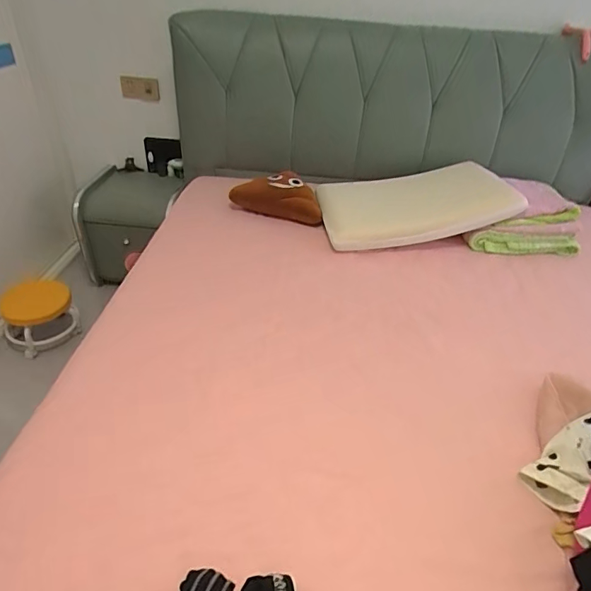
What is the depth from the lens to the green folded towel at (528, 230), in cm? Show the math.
Opposite edges: (463, 236), (576, 236)
Physical size across the line of sight: about 38.7 cm
Size in the image = 576 - 463 = 113 px
Focal length: about 430 px
Depth = focal length * physical size / size in the image = 430 * 38.7 / 113 = 147.3 cm
